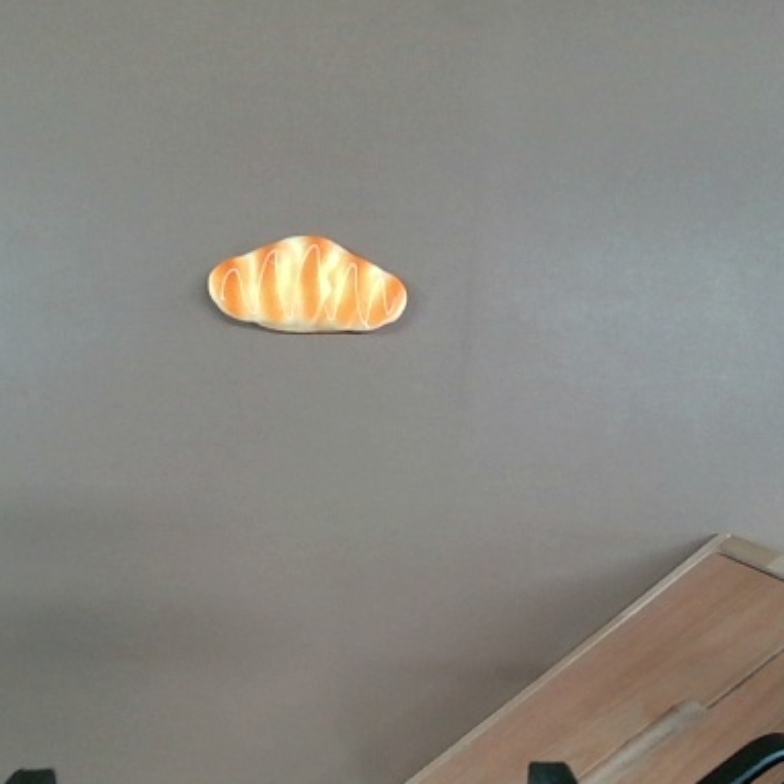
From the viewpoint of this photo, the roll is 528 millimeters away.
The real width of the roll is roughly 63 millimeters.
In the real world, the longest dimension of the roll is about 133 millimeters.
